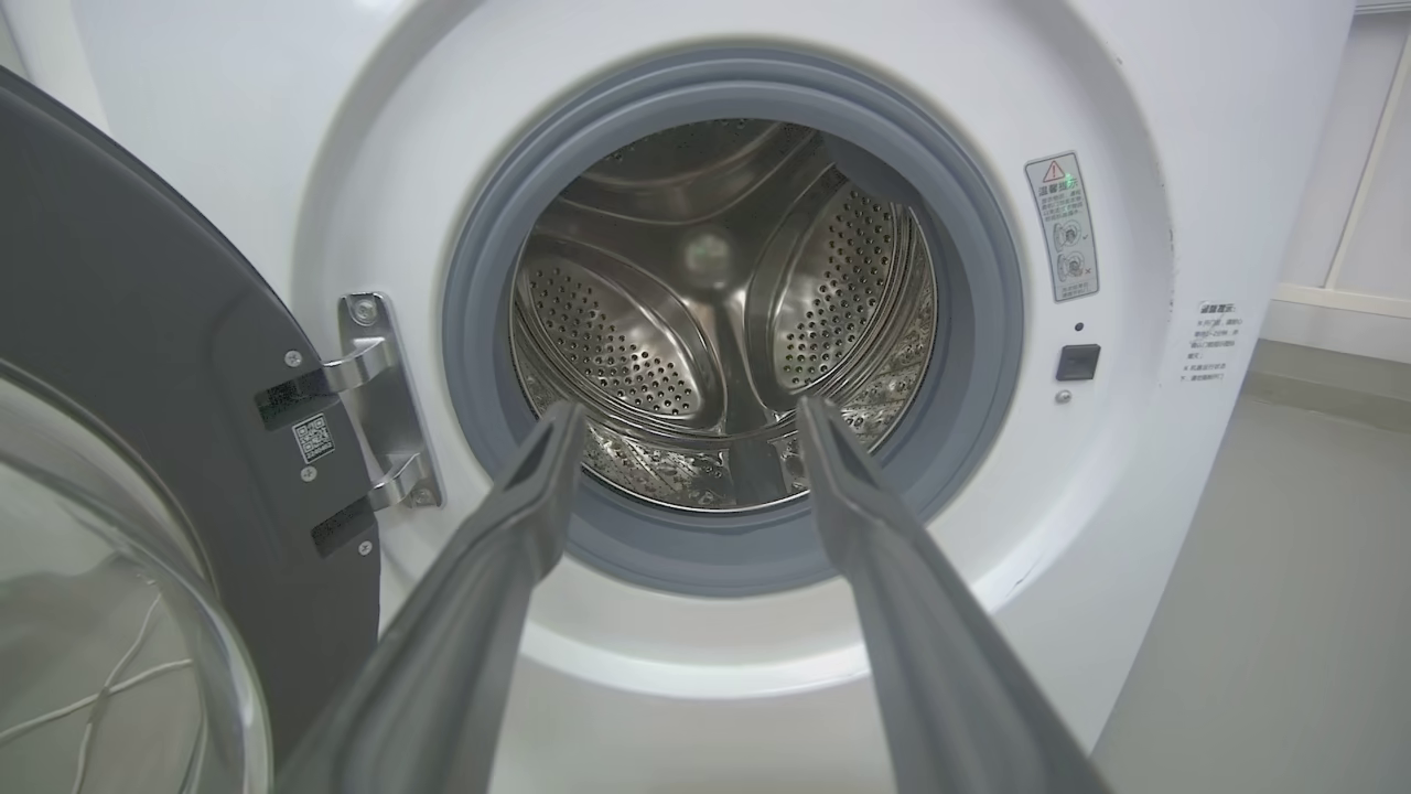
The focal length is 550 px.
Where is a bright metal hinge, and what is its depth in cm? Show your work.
Pixel: (375, 387)
Opposite edges: (347, 296), (402, 503)
Span in the image = √((402 − 347)² + (503 − 296)²) = 214 px
Physical span ≈ 12.4 cm
Distance = focal length × physical span ÷ span in the image = 550 × 12.4 ÷ 214 = 31.9 cm
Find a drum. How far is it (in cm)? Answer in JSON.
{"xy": [650, 332], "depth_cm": 72.1}
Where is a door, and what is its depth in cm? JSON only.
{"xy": [133, 364], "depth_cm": 20.0}
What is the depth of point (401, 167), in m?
0.278
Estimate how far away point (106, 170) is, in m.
0.187
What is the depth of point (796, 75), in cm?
25.9
